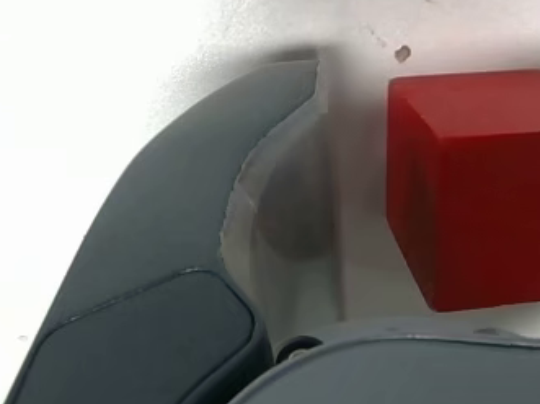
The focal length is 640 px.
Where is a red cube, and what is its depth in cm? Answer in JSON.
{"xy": [508, 189], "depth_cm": 12.8}
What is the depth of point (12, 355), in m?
0.169
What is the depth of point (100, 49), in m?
0.145
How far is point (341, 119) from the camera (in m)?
0.159
